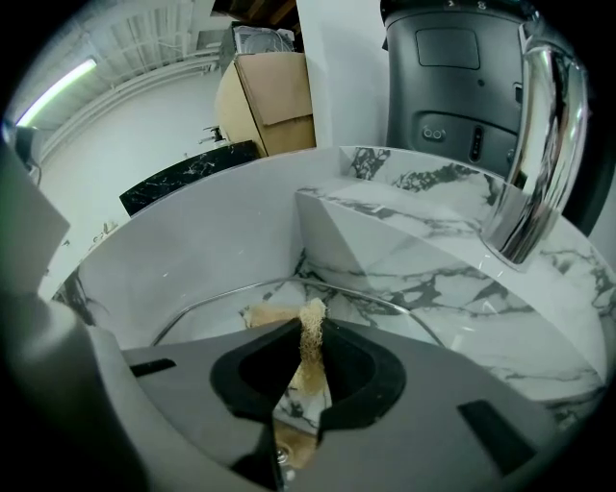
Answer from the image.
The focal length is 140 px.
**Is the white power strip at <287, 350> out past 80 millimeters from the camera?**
This photo doesn't show any white power strip.

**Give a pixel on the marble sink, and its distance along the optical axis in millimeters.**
<192, 240>, 110 millimeters

